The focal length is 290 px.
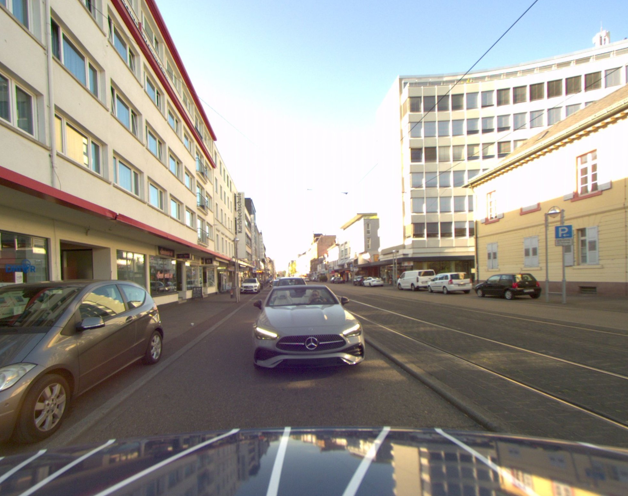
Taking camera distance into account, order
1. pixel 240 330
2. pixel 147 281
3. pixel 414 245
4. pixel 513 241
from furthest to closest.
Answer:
pixel 414 245 → pixel 513 241 → pixel 147 281 → pixel 240 330

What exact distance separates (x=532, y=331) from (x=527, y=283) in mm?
10441

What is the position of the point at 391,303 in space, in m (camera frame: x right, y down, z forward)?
(4.17, 3.09, 16.31)

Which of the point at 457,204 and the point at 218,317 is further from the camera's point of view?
the point at 457,204

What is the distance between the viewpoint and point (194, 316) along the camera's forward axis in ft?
41.6

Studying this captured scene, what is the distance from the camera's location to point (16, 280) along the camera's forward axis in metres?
6.58

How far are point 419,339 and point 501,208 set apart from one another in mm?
20488

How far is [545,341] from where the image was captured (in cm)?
699

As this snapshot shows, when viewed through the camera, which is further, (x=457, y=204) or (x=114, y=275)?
(x=457, y=204)

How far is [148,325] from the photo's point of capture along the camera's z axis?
4904mm

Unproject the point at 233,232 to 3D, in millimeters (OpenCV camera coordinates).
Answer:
(-11515, -2046, 40868)

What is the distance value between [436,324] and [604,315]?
7.11 metres

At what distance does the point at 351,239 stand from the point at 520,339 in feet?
214

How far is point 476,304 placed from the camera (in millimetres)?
16199

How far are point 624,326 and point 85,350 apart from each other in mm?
13210

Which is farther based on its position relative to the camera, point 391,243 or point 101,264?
point 391,243

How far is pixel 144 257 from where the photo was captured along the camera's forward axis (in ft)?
44.2

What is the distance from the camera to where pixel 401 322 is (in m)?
9.89

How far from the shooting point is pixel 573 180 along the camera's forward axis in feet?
60.3

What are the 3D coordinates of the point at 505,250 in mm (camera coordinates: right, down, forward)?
(13911, 331, 23087)

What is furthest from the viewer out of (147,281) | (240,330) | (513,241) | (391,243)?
(391,243)

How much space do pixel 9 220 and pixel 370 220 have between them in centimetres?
5626

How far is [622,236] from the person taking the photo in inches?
621
